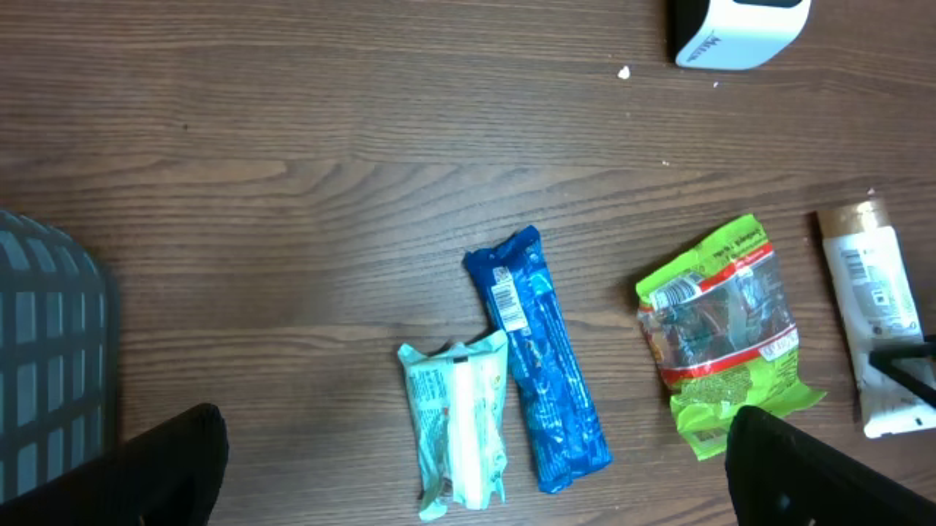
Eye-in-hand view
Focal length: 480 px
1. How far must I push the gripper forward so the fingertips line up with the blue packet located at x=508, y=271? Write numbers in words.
two hundred forty-three millimetres
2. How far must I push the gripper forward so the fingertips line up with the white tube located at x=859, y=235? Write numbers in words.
two hundred ninety-five millimetres
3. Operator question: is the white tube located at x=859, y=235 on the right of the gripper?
yes
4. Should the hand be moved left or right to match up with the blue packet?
right
